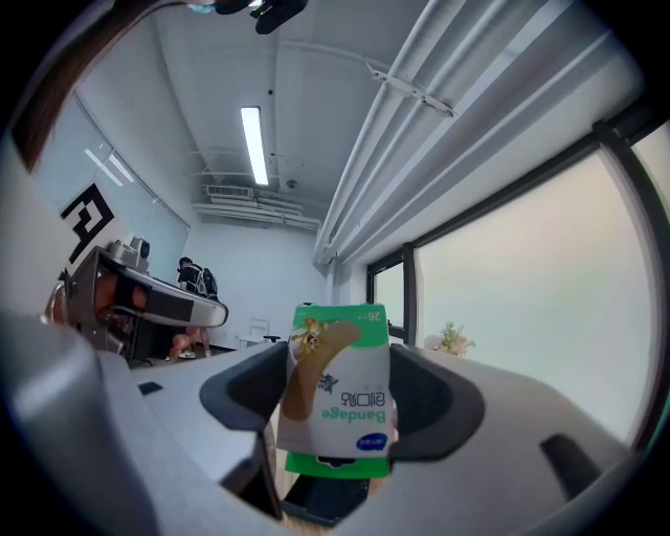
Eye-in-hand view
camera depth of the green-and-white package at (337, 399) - 8 cm
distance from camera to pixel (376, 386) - 8 cm
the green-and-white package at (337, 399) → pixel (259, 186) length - 362 cm
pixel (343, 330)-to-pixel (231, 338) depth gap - 249 cm
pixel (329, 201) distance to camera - 319 cm
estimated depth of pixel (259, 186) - 282 cm
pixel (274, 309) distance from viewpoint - 293 cm
